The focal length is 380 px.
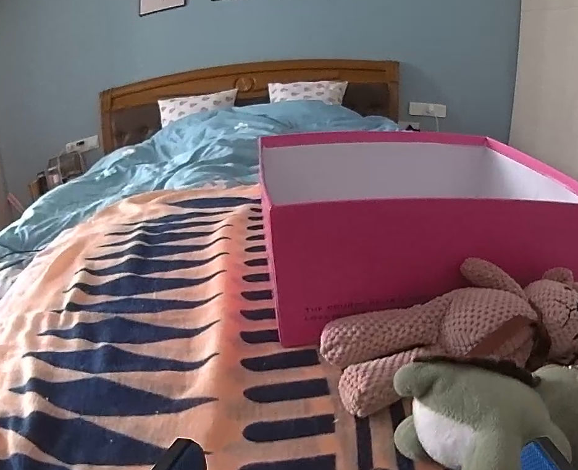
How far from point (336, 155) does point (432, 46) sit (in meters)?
2.14

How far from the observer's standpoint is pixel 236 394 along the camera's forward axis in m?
0.23

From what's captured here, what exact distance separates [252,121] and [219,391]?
1.67 m

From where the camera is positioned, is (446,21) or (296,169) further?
(446,21)

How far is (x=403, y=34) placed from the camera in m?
2.07

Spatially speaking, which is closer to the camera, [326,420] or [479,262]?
[326,420]

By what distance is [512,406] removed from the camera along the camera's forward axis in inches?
4.78

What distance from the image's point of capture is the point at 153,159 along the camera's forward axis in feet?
5.62

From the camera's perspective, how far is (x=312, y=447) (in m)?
0.18

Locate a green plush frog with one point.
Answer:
(491, 422)

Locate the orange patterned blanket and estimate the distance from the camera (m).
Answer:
(127, 367), 0.255 m

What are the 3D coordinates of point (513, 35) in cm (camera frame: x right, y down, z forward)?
(136.5, -147.3, 201.3)

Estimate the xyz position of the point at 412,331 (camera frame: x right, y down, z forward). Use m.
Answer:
(0.078, 0.060, 0.225)

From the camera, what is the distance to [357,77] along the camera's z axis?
213.0 centimetres

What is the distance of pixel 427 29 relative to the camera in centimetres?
204.9

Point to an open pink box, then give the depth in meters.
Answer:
(423,243), 0.242 meters

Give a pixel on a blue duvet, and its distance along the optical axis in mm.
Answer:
[127, 175], 1521 mm

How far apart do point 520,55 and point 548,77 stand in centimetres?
33.7

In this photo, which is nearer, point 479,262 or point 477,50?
point 479,262

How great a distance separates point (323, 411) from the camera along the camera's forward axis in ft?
0.68

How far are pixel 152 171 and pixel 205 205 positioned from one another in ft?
3.33

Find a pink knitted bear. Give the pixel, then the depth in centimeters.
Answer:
(460,323), 21.2 centimeters
